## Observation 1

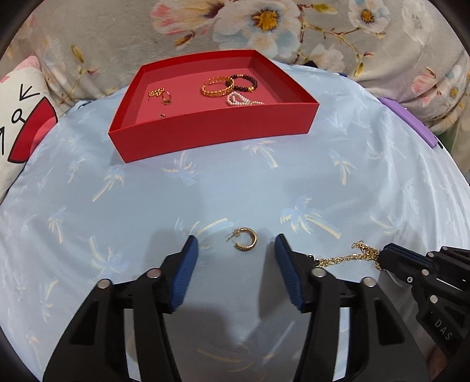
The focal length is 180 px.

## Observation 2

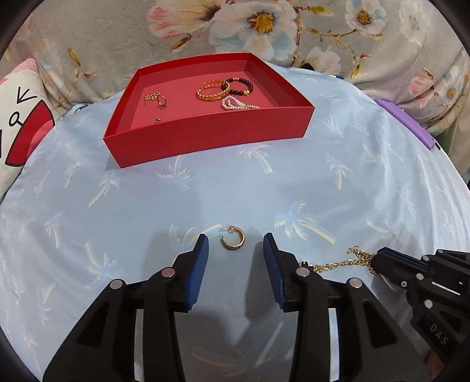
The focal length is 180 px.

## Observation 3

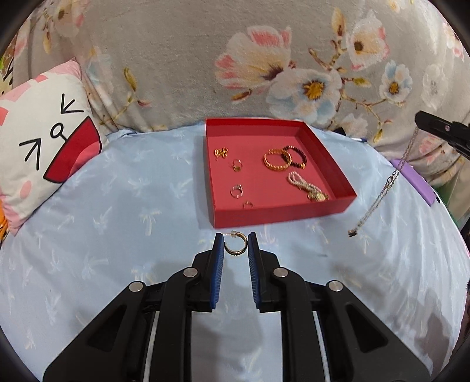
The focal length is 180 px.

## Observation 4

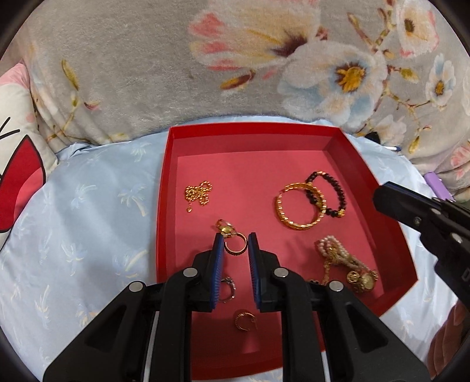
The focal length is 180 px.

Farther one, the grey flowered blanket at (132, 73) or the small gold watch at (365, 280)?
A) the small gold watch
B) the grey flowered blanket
B) the grey flowered blanket

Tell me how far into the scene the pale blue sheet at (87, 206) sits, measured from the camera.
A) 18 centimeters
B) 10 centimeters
A) 18 centimeters

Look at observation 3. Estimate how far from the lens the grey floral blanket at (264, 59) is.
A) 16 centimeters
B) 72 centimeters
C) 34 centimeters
C) 34 centimeters

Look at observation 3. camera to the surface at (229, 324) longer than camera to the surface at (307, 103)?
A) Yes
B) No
B) No

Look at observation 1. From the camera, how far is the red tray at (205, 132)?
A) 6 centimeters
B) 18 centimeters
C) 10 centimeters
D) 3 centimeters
B) 18 centimeters

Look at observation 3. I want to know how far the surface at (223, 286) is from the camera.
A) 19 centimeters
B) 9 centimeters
A) 19 centimeters

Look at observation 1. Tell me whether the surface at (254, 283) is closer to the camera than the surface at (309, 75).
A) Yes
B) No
A) Yes

